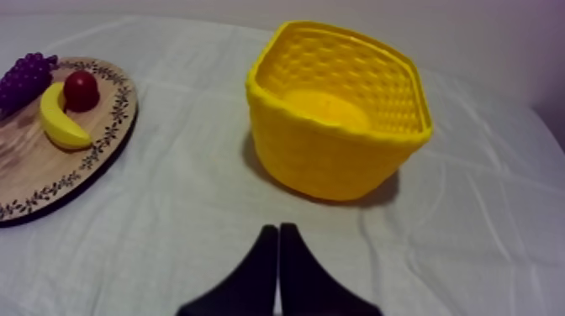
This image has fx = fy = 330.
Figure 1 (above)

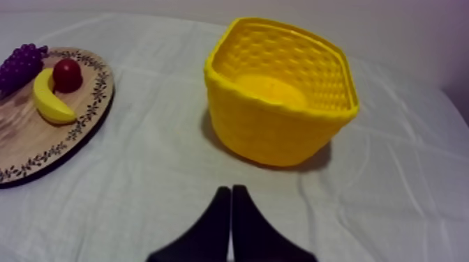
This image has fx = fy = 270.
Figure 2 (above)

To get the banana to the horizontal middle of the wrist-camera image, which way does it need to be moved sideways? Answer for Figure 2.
right
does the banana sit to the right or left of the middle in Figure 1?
left
